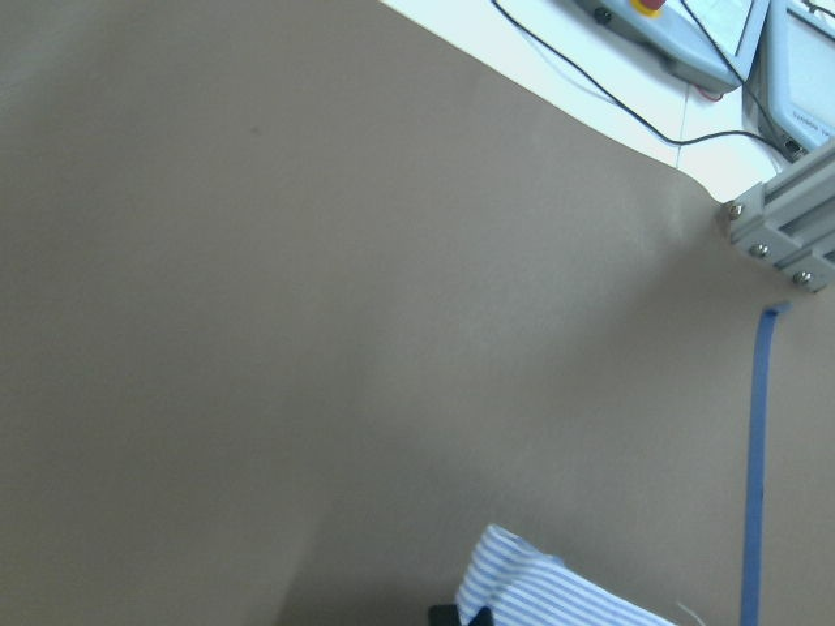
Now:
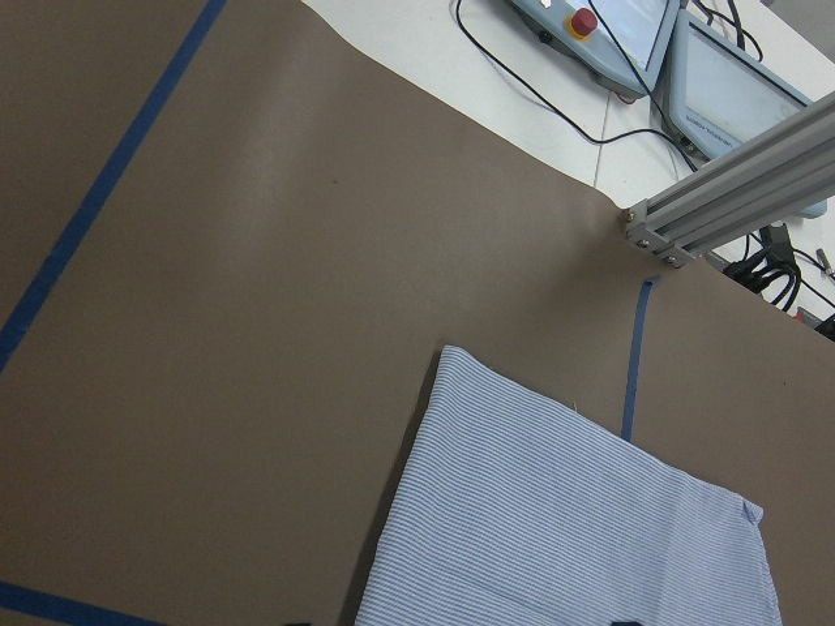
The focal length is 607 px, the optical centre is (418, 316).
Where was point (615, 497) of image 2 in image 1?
out of view
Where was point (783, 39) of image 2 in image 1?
out of view
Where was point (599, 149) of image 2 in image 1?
[678, 150]
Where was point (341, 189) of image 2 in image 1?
[261, 144]
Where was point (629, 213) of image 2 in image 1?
[734, 206]
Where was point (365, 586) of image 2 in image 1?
out of view
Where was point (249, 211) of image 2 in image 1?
[88, 164]
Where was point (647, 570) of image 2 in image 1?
out of view
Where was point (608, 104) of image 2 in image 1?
[687, 100]
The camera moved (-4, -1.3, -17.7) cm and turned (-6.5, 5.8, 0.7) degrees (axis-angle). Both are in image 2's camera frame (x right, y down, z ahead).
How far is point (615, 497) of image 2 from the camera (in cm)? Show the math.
Same point in image 1: out of view, so can't triangulate
Estimated depth ~ 44.1 cm
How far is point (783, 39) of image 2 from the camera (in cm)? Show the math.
Same point in image 1: out of view, so can't triangulate
Estimated depth ~ 103.2 cm
